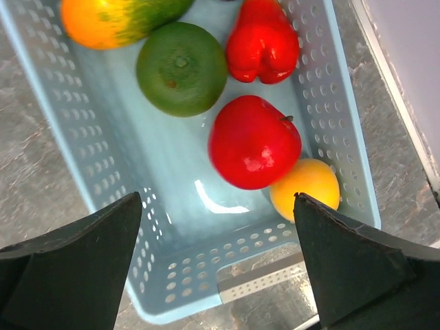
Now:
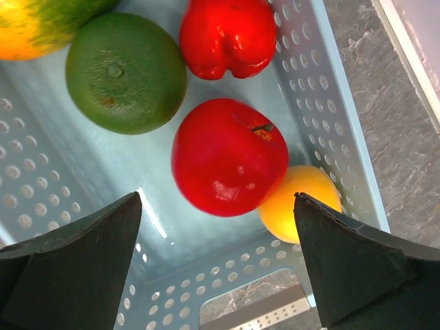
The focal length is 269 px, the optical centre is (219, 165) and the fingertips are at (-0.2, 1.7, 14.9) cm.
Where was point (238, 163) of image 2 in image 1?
[266, 142]
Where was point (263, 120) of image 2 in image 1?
[284, 115]
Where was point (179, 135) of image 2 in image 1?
[217, 120]
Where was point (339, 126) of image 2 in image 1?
[342, 121]
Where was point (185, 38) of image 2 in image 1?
[233, 46]
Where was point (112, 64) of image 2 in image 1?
[179, 57]
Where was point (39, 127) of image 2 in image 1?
[96, 105]
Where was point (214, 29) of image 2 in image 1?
[257, 41]
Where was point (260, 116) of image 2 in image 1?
[281, 113]
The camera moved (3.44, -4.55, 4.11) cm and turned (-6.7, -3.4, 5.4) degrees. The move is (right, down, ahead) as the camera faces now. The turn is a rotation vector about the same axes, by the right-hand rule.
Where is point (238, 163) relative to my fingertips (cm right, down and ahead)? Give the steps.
Same point in image 1: (266, 142)
Lens distortion: small
Corrected for the turn = (266, 142) rotated by (6.7, 3.4, -5.4) degrees = (280, 104)
Disparity in y = 104 − 163 = -59 px
Pixels from centre = 104 − 165 = -61 px
Depth = (focal length × move down − pixels from centre × move ahead) ÷ disparity = (269 × (-4.55) − (-61) × 4.11) ÷ (-59) = (-1223.95 − (-250.71)) ÷ (-59) = -973.24 ÷ (-59) = 16.5 cm
Right of the camera = (x − centre x) × depth ÷ focal length = (238 − 219) × 16.5 ÷ 269 = 1.2 cm
Down from the camera = (y − centre y) × depth ÷ focal length = (163 − 165) × 16.5 ÷ 269 = -0.1 cm
Offset = (right, down, depth) − fingertips = (1.2, -0.1, 16.5) − (-0.2, 1.7, 14.9) = (1.4, -1.8, 1.6) cm
Would closing now pinch that exact spot? no
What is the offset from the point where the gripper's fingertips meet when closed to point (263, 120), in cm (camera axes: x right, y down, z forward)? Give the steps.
Same point in image 1: (284, 115)
Lens distortion: small
Corrected for the turn = (284, 115) rotated by (6.7, 3.4, -5.4) degrees = (297, 73)
Disparity in y = 73 − 120 = -47 px
Pixels from centre = 73 − 165 = -92 px
Depth = (focal length × move down − pixels from centre × move ahead) ÷ disparity = (269 × (-4.55) − (-92) × 4.11) ÷ (-47) = (-1223.95 − (-378.12)) ÷ (-47) = -845.83 ÷ (-47) = 18.0 cm
Right of the camera = (x − centre x) × depth ÷ focal length = (263 − 219) × 18.0 ÷ 269 = 2.9 cm
Down from the camera = (y − centre y) × depth ÷ focal length = (120 − 165) × 18.0 ÷ 269 = -3.0 cm
Offset = (right, down, depth) − fingertips = (2.9, -3.0, 18.0) − (-0.2, 1.7, 14.9) = (3.1, -4.7, 3.1) cm
Would closing now pinch that exact spot? no
